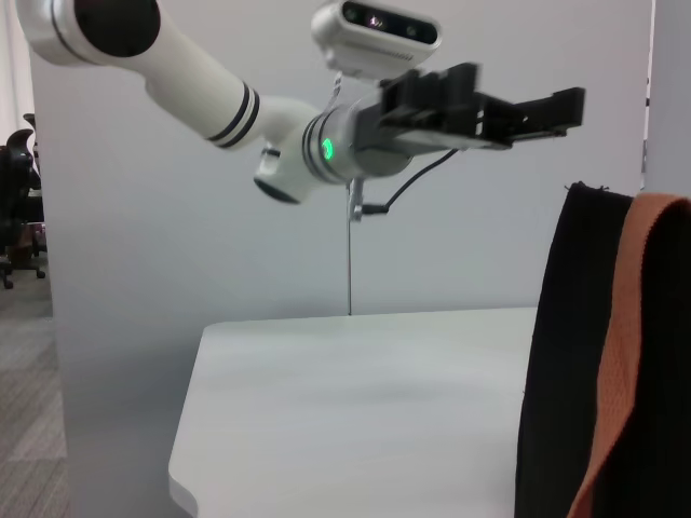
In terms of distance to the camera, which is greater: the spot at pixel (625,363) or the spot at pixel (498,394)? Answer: The spot at pixel (498,394)
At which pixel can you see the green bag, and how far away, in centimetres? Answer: Not in view
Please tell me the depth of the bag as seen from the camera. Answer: About 31.8 cm
